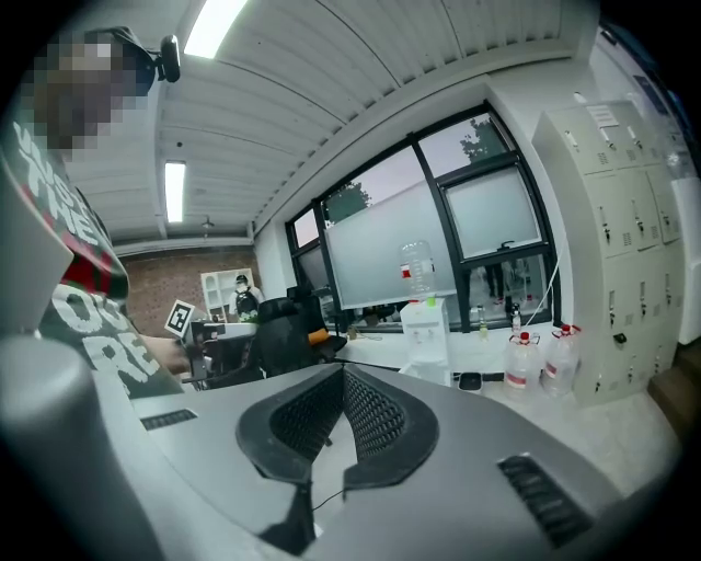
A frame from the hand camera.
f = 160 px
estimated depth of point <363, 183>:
201.3 cm.
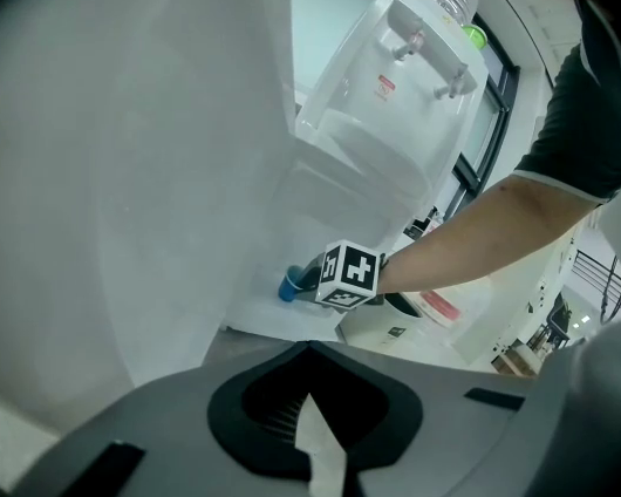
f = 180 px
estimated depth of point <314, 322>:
44.8 cm.
